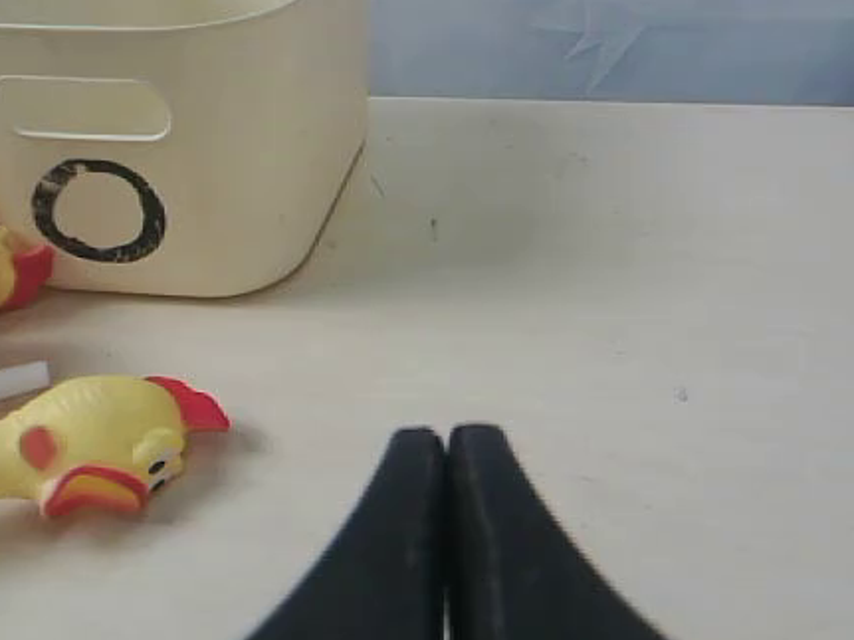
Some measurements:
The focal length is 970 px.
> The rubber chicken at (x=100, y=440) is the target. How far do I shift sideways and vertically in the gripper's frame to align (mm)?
121 millimetres to the left and 119 millimetres down
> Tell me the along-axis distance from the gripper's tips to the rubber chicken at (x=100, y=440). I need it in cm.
around 20.3 centimetres
